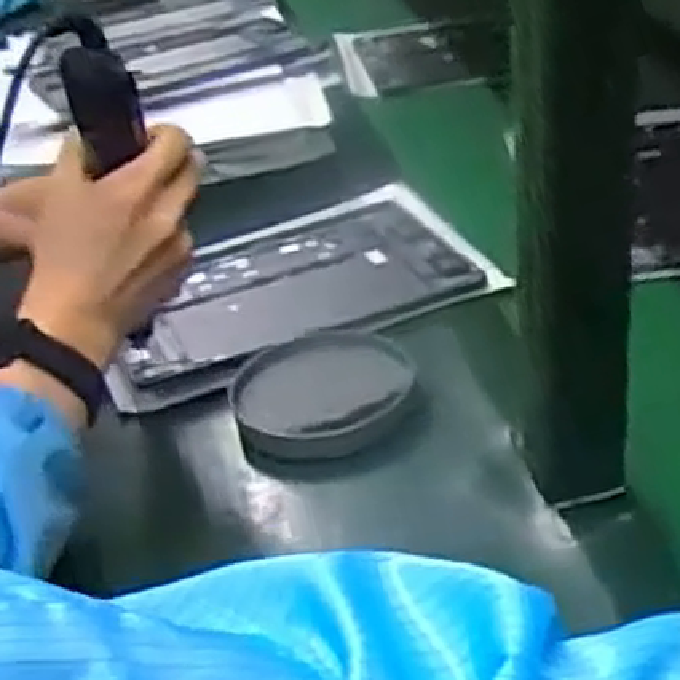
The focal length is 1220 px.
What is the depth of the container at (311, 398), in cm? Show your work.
Endpoints: (228, 398), (417, 398)
True span ≈ 11.8 cm
Span in pixels = 417 − 228 = 189 px
Distance = focal length × true span / span in pixels = 1220 × 11.8 / 189 = 76.2 cm
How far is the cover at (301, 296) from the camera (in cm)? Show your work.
Endpoints: (111, 384), (474, 248)
True span ≈ 27.9 cm
Span in pixels = √((474 − 111)² + (384 − 248)²) = 388 px
Distance = focal length × true span / span in pixels = 1220 × 27.9 / 388 = 87.7 cm
